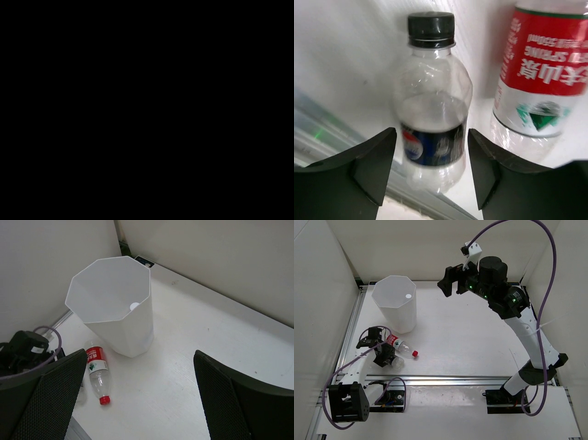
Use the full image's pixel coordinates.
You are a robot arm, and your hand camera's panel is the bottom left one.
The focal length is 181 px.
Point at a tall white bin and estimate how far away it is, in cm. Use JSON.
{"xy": [126, 334], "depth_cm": 46.1}
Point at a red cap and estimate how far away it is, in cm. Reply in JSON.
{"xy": [104, 400], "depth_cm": 55.5}
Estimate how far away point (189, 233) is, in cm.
60.9
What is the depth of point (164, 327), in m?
0.693
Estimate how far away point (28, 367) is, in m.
0.428
